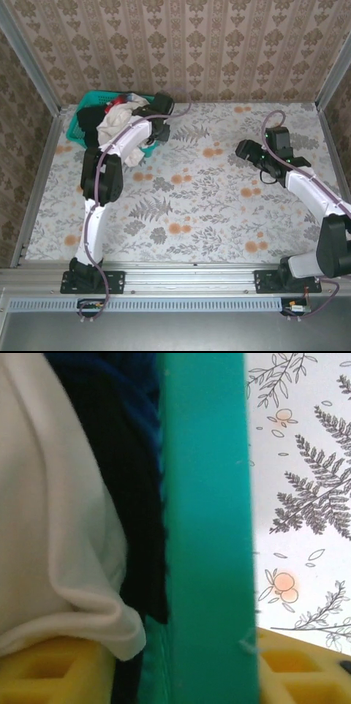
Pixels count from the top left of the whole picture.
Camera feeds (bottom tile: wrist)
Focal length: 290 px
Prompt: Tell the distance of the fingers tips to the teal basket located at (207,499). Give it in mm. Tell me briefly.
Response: The fingertips are 56 mm from the teal basket located at (207,499).

